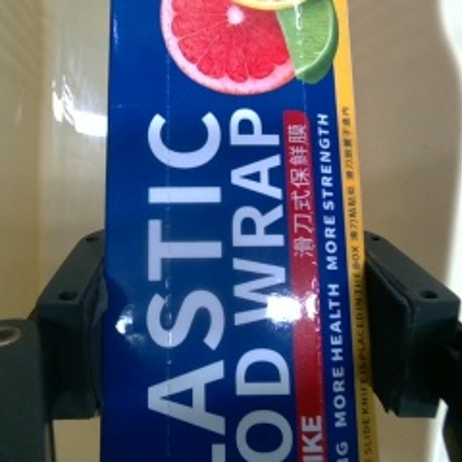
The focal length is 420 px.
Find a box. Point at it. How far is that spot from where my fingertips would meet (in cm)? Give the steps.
Where the fingertips would meet: pixel (224, 259), depth ≈ 11.4 cm
Box: pixel (237, 341), depth ≈ 8.2 cm
Ahead = object depth − fingertip depth = 8.2 − 11.4 = -3.2 cm
Right of the fingertips ≈ 0.0 cm
Down from the fingertips ≈ 1.4 cm
Straight-line distance = √(ahead² + right² + down²) = √((-3.2)² + 0.0² + 1.4²) = 3.5 cm
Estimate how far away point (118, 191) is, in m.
0.09
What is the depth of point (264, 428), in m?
0.08
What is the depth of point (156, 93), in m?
0.09
